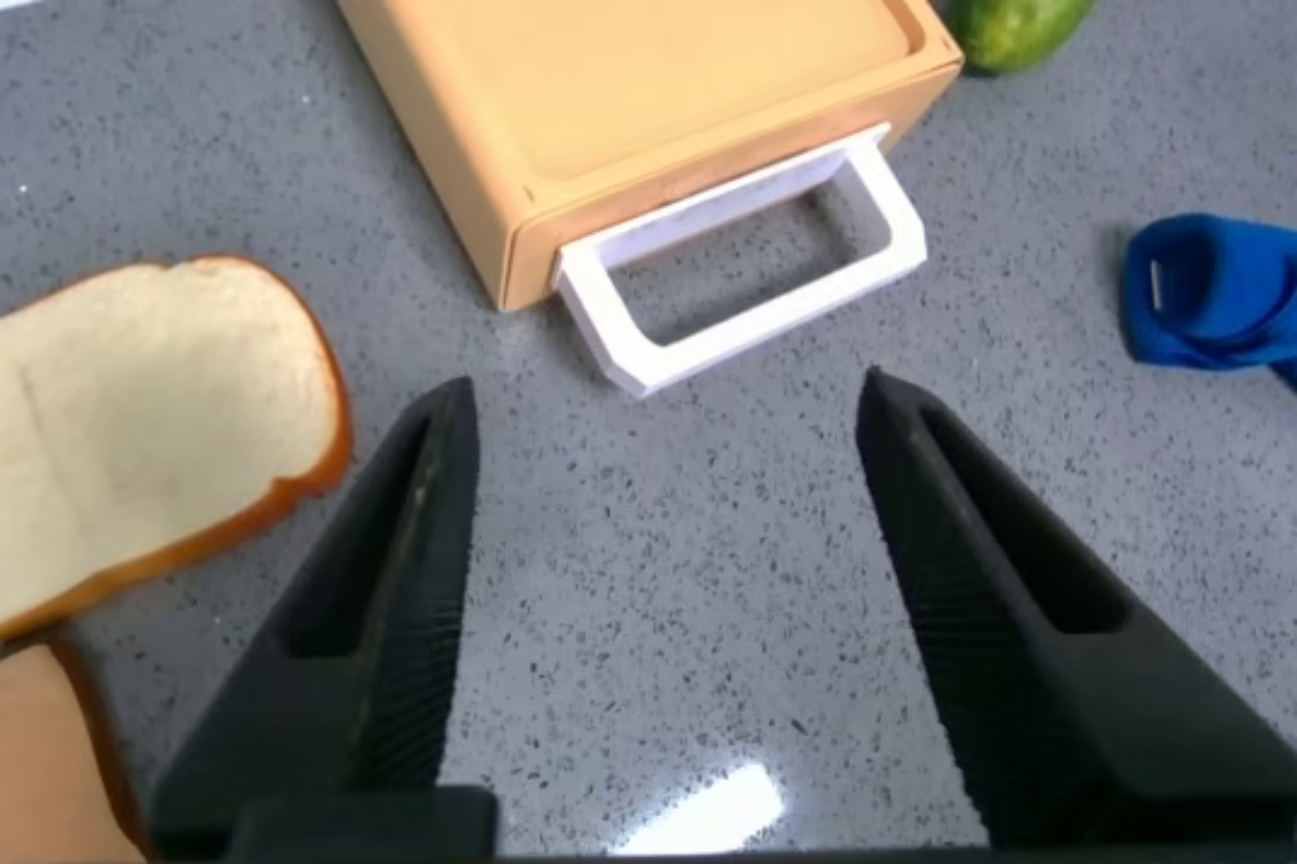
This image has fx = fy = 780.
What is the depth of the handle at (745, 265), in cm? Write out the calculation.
Physical size ≈ 6.0 cm
Edges: (715, 187), (773, 338)
Apparent size = √((773 - 715)² + (338 - 187)²) = 162 px
Distance = focal length · physical size / apparent size = 780 · 6.0 / 162 = 28.9 cm
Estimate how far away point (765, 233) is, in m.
0.351
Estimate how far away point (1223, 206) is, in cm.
40.8
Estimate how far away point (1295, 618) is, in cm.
34.9
